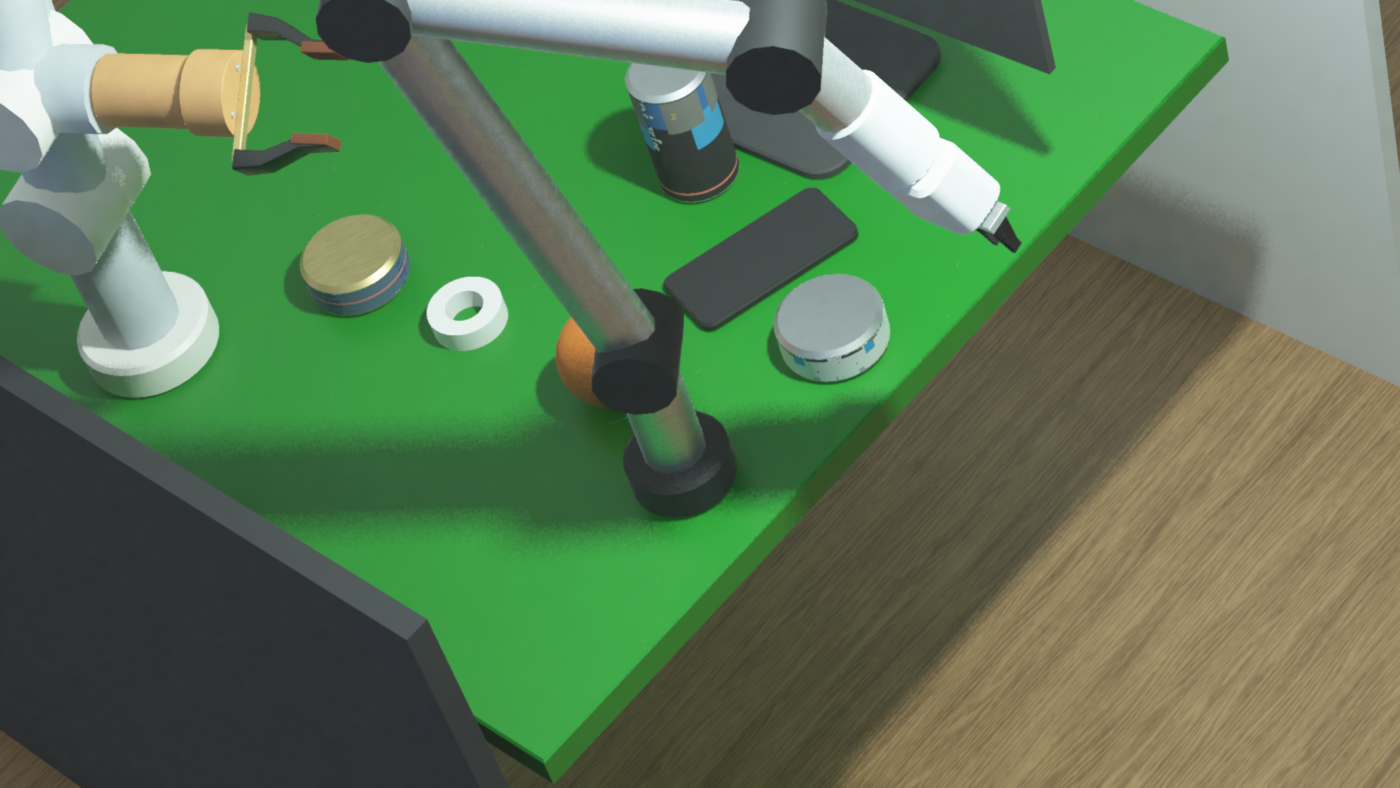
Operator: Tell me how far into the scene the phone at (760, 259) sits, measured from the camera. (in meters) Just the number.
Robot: 2.76
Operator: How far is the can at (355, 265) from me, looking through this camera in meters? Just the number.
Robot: 2.82
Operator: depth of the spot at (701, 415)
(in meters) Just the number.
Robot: 2.63
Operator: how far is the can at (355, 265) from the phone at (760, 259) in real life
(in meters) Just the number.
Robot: 0.33
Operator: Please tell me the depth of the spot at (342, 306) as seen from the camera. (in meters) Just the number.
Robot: 2.82
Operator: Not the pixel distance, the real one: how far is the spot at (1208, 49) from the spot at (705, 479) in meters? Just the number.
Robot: 0.56
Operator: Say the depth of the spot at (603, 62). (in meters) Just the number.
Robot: 2.96
